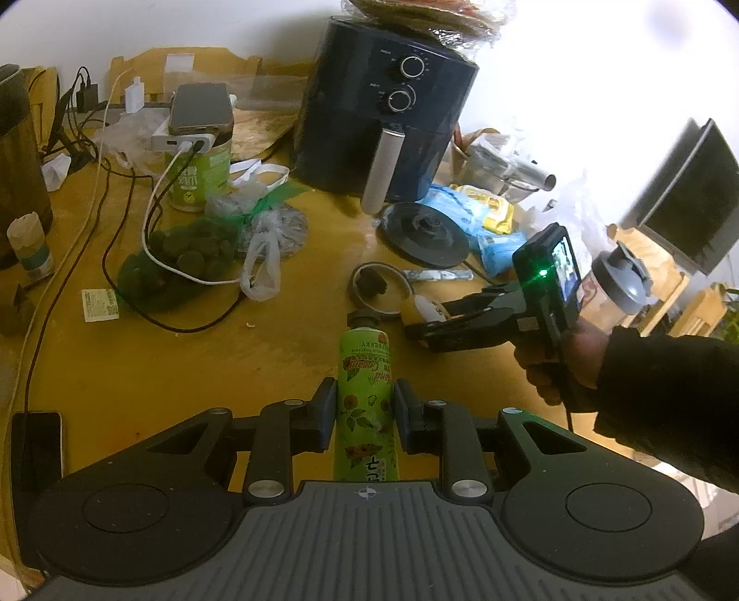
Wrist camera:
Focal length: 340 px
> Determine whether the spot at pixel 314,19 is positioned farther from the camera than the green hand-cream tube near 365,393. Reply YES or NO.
YES
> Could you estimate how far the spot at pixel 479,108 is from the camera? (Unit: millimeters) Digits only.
764
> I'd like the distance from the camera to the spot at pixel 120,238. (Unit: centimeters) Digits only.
36.8
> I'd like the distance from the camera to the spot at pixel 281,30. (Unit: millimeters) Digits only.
571
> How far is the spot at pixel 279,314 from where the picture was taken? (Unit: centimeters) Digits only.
37.7
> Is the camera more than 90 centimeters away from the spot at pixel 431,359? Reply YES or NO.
NO
